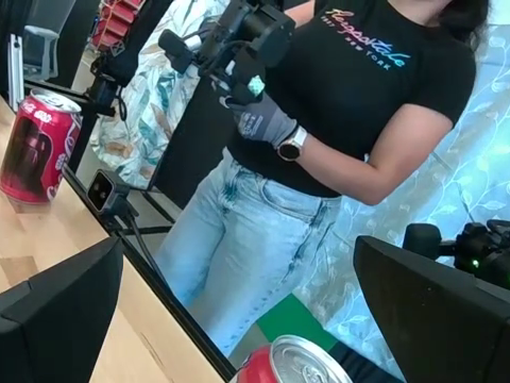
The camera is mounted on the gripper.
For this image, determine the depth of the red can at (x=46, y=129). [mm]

369 mm

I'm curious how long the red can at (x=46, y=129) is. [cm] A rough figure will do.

13 cm

